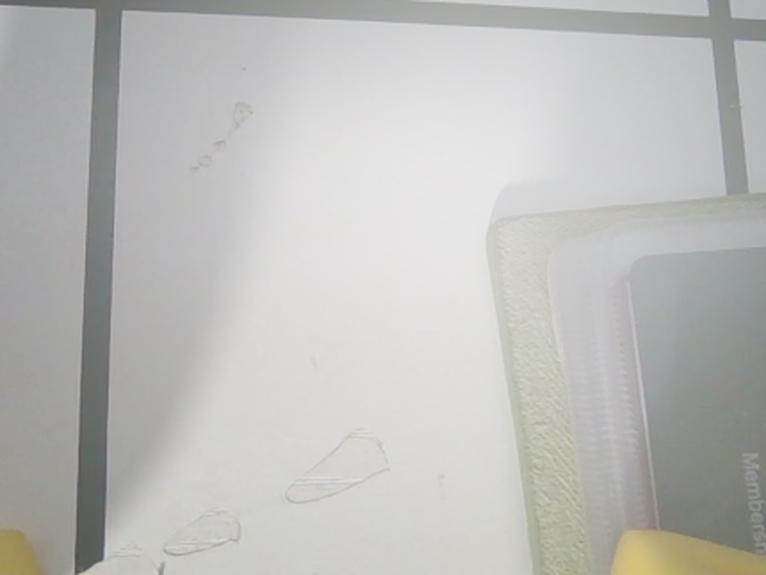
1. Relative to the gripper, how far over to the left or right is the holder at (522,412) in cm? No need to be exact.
right 3 centimetres
